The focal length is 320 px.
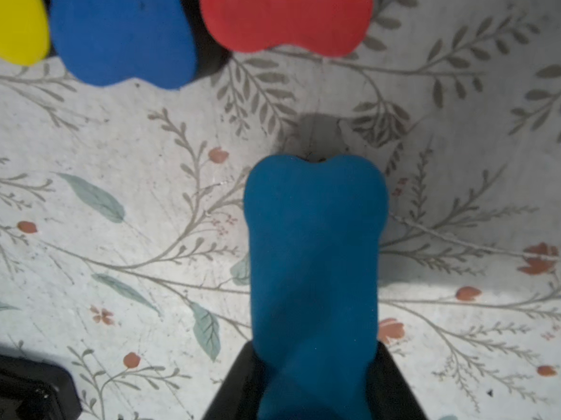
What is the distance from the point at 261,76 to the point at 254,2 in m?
0.027

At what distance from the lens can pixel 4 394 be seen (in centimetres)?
17.9

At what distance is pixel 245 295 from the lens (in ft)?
0.434

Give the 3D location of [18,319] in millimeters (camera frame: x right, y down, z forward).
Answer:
(-119, 46, 168)

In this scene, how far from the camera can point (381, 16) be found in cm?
7.8

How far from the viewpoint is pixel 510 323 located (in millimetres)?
114

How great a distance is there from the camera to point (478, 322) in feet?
0.382

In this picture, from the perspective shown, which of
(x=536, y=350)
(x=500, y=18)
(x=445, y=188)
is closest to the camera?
(x=500, y=18)

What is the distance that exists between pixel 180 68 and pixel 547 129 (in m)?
0.100

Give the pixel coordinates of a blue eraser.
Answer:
(313, 261)

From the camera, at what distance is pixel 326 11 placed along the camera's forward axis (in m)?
0.063

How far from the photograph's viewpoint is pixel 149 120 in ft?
0.347

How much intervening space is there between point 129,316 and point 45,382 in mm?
63

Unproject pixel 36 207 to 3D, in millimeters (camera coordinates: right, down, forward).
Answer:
(-91, -2, 134)

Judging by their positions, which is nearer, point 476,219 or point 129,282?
point 476,219

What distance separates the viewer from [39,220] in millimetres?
136

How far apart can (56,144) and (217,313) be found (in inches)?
3.24

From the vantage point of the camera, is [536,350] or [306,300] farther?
[536,350]
